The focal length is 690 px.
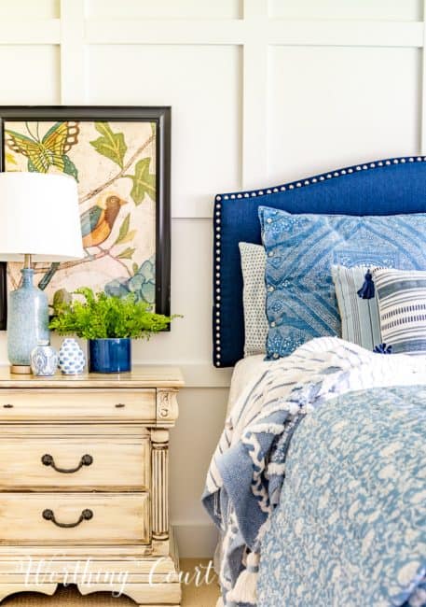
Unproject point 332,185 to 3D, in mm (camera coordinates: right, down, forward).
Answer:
(443, -438, 2557)

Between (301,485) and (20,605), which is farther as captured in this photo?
(20,605)

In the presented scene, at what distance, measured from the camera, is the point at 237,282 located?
2.57 m

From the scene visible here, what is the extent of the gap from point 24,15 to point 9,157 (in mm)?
543

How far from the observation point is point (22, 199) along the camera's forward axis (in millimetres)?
2225

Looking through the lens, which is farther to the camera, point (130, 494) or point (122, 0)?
point (122, 0)

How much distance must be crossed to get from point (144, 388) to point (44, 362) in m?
0.33

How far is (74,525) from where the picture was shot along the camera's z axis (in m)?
2.12

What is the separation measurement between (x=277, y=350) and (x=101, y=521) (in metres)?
0.77

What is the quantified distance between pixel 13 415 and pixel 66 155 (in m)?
1.02

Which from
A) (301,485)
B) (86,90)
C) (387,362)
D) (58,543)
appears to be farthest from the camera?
(86,90)

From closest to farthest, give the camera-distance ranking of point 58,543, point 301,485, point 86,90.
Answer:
point 301,485
point 58,543
point 86,90

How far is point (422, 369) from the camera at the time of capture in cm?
132

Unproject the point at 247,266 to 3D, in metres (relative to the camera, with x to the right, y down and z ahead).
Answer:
(0.12, -0.13, 2.48)

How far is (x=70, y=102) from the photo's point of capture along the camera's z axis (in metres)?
2.61

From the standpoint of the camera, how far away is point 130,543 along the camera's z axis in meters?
2.14

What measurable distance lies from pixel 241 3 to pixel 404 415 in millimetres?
2134

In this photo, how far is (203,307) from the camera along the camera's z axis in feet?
8.65

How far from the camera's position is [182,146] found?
2633mm

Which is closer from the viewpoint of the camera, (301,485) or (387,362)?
(301,485)

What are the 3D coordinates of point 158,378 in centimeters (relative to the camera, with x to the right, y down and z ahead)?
(-17, 24, 217)

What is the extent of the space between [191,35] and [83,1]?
1.40ft

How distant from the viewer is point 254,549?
1.28 m
